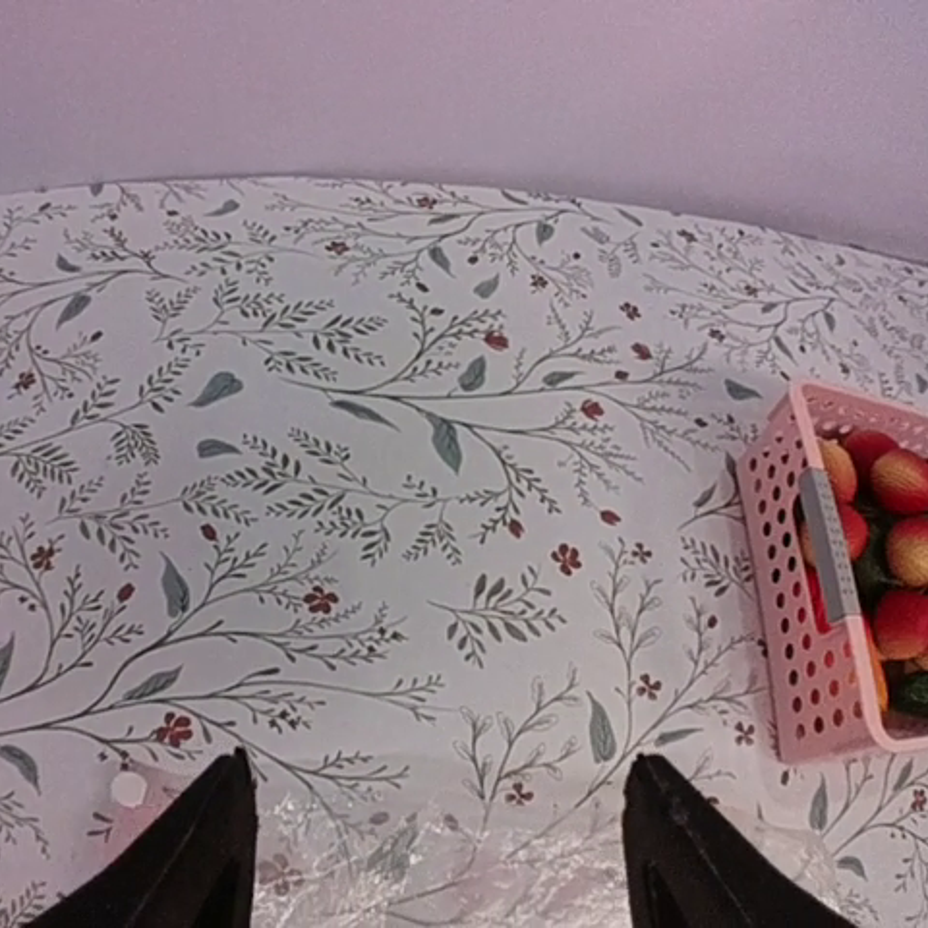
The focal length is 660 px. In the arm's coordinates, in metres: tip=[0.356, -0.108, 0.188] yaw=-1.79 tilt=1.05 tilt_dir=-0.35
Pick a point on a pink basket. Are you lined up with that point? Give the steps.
Pink basket: pixel (824, 700)
Where the gripper would land if lowered vertically: (347, 822)
Offset right in the picture ≈ 0.219 m
Offset up in the picture ≈ 0.039 m
Picture right, in the arm's axes = (cos(yaw), sin(yaw)) = (cos(-1.79), sin(-1.79)) = (-0.217, -0.976)
Picture up, in the arm's axes = (-sin(yaw), cos(yaw)) = (0.976, -0.217)
Move = offset right × picture right + offset up × picture up = 0.219 × (-0.217, -0.976) + 0.039 × (0.976, -0.217) = (-0.009, -0.222) m
New position = tip + move = (0.356, -0.108) + (-0.009, -0.222) = (0.347, -0.330) m
Distance to move = √((-0.009)² + (-0.222)²) = 0.222 m
Lined up (within 0.02 m)? 0.222 ≥ 0.02, so no
